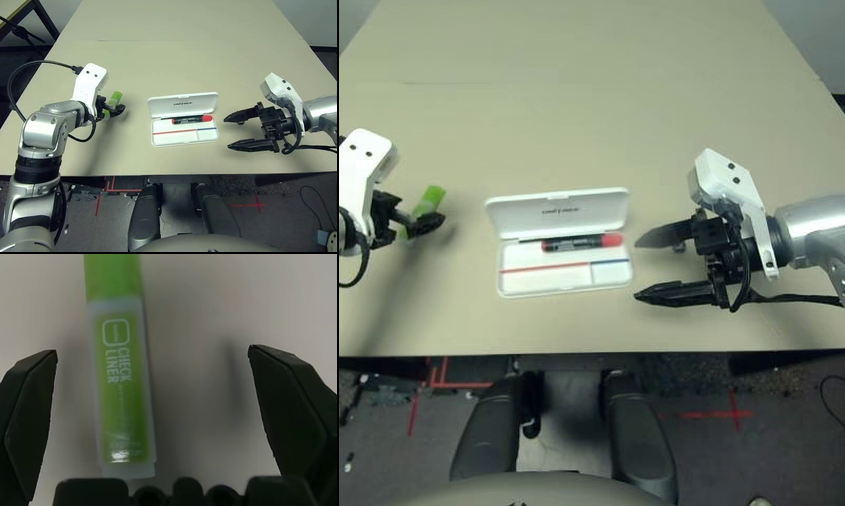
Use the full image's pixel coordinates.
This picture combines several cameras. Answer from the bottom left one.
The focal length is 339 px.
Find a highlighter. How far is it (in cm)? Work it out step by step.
Location: (122, 354)
Endpoints: (94, 356), (147, 351)
Apparent size = √((147 - 94)² + (356 - 351)²) = 53 px
Physical size ≈ 2.3 cm
Distance = focal length × physical size / apparent size = 339 × 2.3 / 53 = 14.7 cm
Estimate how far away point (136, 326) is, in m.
0.148
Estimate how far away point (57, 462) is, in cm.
15.0
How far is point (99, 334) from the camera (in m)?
0.151
